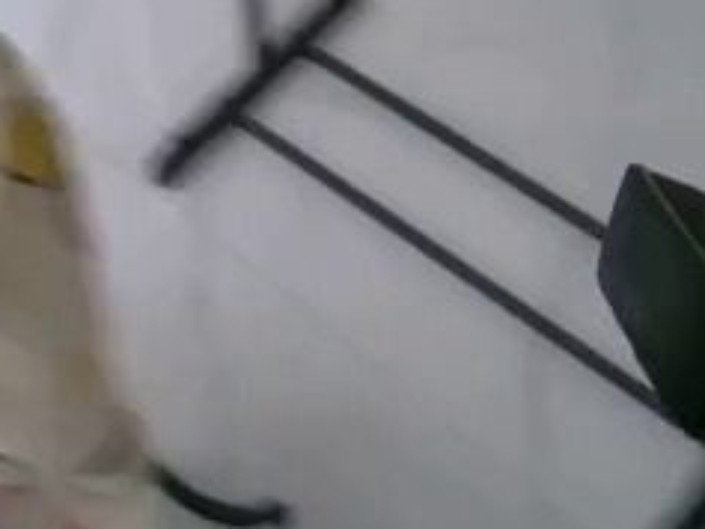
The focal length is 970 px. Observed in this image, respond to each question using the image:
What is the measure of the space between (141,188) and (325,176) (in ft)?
0.79

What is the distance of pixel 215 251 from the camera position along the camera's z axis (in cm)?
119.4

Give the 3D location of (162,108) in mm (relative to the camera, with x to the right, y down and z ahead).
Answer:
(-262, -213, 1284)

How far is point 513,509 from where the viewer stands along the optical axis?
107.4cm

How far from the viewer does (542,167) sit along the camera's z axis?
4.127 feet

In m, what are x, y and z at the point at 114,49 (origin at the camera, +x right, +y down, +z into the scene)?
(-0.340, -0.308, 1.326)

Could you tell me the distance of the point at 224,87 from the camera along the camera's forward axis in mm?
1300

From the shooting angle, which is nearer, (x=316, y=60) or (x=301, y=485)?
(x=301, y=485)

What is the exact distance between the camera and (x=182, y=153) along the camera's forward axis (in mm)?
1224

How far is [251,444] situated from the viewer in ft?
3.58

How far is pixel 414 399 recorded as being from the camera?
112.1cm

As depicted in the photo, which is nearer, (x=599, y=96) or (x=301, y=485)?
(x=301, y=485)

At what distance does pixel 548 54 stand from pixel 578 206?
9.15 inches

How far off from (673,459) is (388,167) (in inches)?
18.34

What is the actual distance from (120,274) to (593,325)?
560 mm

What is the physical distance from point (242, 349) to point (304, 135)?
30.8 cm

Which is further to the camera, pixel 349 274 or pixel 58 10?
pixel 58 10

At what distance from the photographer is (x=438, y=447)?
1.10 m

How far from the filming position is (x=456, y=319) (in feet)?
3.83

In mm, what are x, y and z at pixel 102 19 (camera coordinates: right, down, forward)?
(-364, -358, 1350)

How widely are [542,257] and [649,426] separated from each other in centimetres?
22.5
